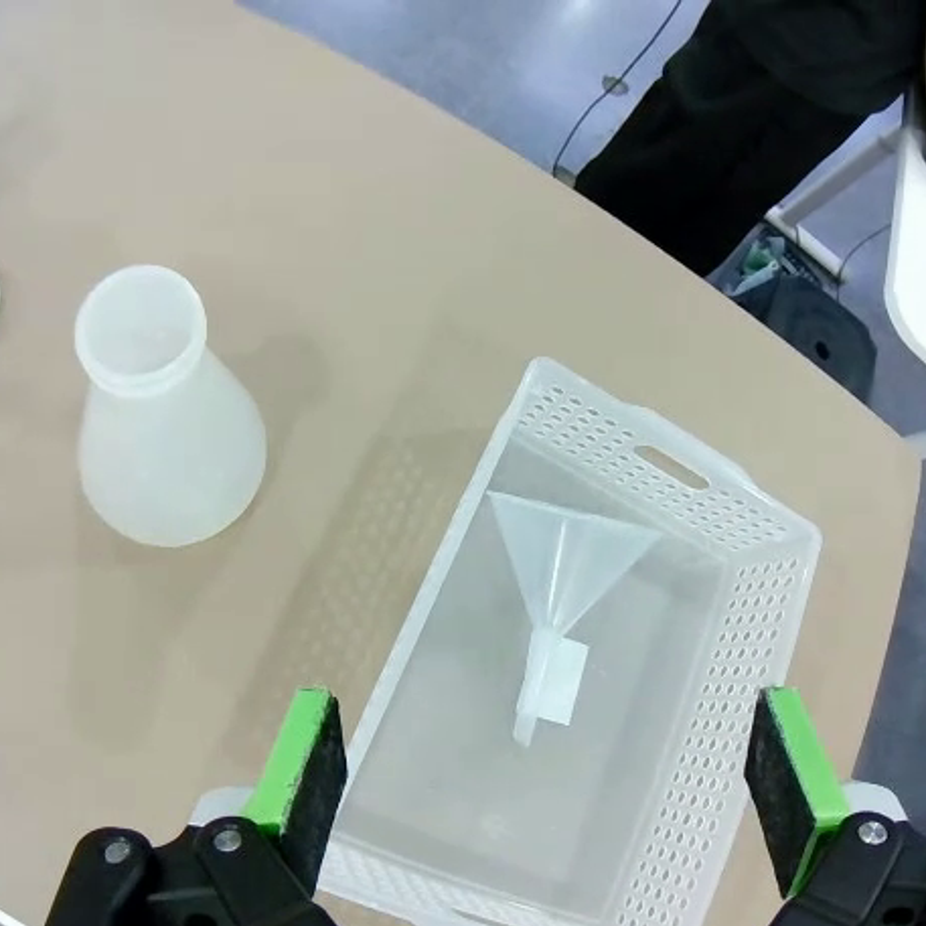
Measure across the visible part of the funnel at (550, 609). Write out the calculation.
Actual span ~ 14.2 cm
Edge pixels: (520, 742), (574, 511)
Span in the image = sqrt((574 - 520)**2 + (742 - 511)**2) = 237 px
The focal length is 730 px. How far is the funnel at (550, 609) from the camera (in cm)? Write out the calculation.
Depth = focal length * actual span / span in the image = 730 * 14.2 / 237 = 43.7 cm
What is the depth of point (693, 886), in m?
0.358
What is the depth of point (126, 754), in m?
0.329
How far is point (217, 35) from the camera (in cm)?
43.3
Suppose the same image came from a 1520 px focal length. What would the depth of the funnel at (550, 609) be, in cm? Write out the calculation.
Depth = focal length * actual span / span in the image = 1520 * 14.2 / 237 = 91.1 cm
